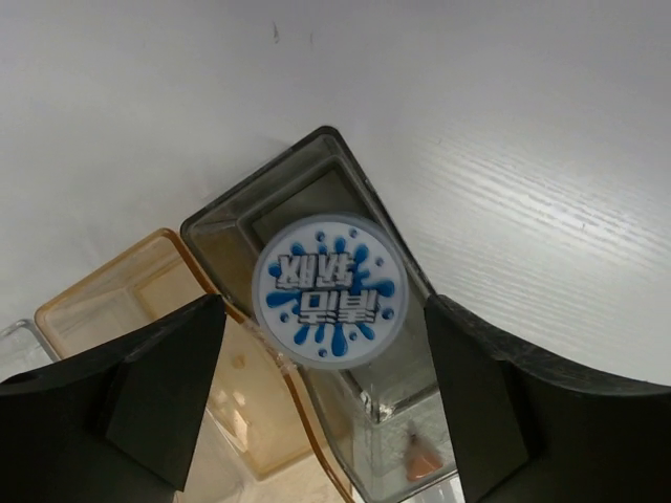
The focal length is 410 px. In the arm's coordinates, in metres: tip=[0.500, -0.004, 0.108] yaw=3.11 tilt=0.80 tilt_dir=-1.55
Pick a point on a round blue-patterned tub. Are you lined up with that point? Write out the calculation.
Round blue-patterned tub: at (329, 291)
Going straight down, the gripper lands at: (325, 295)
Gap right in the image ≈ 0.002 m
Gap up in the image ≈ 0.001 m
Image right, in the arm's axes = (cos(yaw), sin(yaw)) = (cos(3.11), sin(3.11)) = (-1.000, 0.032)
Image up, in the arm's axes = (-sin(yaw), cos(yaw)) = (-0.032, -1.000)
Move = gap right * image right + gap up * image up = 0.002 * (-1.000, 0.032) + 0.001 * (-0.032, -1.000) = (-0.002, -0.001) m
New position = tip + move = (0.500, -0.004) + (-0.002, -0.001) = (0.498, -0.005) m
Distance to move = sqrt((-0.002)^2 + (-0.001)^2) = 0.002 m
Lined up (within 0.02 m)? 0.002 < 0.02, so yes
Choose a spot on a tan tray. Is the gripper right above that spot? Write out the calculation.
Tan tray: at (126, 305)
Going straight down, the gripper lands at: (325, 295)
Gap right in the image ≈ -0.120 m
Gap up in the image ≈ -0.019 m
Image right, in the arm's axes = (cos(yaw), sin(yaw)) = (cos(3.11), sin(3.11)) = (-1.000, 0.032)
Image up, in the arm's axes = (-sin(yaw), cos(yaw)) = (-0.032, -1.000)
Move = gap right * image right + gap up * image up = -0.120 * (-1.000, 0.032) + (-0.019) * (-0.032, -1.000) = (0.121, 0.015) m
New position = tip + move = (0.500, -0.004) + (0.121, 0.015) = (0.621, 0.011) m
Distance to move = sqrt(0.121^2 + 0.015^2) = 0.122 m
Lined up (within 0.02 m)? 0.122 >= 0.02, so no
